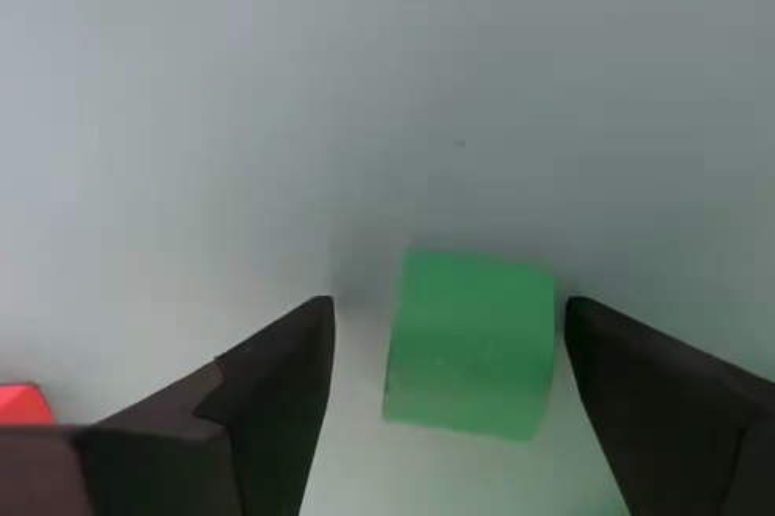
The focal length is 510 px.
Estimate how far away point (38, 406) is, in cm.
12.6
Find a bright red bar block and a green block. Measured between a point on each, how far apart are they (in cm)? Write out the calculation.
Bright red bar block: pixel (10, 405), depth ≈ 12.0 cm
Green block: pixel (473, 329), depth ≈ 9.1 cm
Gap across the image ≈ 10.9 cm
Depth gap = 12.0 - 9.1 = 2.9 cm
Distance = √(gap across the image² + depth gap²) = √(10.9² + 2.9²) = 11.3 cm
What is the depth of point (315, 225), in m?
0.104
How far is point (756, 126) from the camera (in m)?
0.089
